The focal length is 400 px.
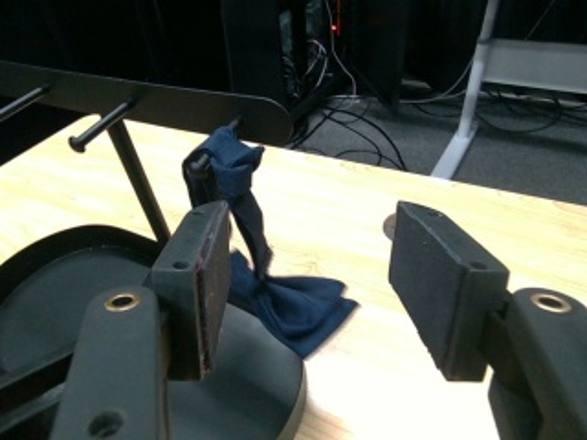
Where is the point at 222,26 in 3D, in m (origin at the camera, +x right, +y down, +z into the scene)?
(-0.231, -0.631, 1.286)

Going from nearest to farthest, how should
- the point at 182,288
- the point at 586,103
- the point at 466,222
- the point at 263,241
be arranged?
the point at 182,288 < the point at 263,241 < the point at 466,222 < the point at 586,103

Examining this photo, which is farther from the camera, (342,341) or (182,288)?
(342,341)

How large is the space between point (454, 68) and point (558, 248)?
5.544 ft

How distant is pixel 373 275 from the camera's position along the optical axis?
0.336 metres

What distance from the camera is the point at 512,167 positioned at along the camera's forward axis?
4.795ft

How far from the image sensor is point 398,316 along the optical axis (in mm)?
305

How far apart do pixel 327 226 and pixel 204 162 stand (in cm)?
23.8

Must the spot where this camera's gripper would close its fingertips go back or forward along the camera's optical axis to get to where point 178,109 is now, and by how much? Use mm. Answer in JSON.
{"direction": "forward", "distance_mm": 83}

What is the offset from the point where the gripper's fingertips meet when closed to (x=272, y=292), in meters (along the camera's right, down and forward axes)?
(-0.016, 0.032, 0.100)

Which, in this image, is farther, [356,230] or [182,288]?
[356,230]

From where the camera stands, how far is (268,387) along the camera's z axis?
0.269m

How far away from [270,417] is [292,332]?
91 mm

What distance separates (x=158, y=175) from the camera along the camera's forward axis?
1.591 feet

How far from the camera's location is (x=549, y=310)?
0.216ft

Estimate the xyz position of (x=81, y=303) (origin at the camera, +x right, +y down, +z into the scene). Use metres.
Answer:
(-0.186, 0.073, 0.340)

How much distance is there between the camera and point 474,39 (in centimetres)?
166.3

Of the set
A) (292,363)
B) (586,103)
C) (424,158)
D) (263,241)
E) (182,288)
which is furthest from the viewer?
(586,103)

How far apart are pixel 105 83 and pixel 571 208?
0.396 metres

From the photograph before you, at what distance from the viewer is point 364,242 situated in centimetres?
36.6

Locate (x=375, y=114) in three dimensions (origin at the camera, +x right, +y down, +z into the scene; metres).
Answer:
(0.373, -0.485, 1.850)

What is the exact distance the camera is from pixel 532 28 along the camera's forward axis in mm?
1530

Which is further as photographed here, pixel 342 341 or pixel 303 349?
pixel 342 341

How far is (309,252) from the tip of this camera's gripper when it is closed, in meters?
0.252

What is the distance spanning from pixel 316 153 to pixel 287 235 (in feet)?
4.311

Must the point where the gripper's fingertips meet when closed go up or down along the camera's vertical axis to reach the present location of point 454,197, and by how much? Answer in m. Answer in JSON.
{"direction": "up", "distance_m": 0.029}

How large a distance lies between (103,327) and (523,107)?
2.055 m
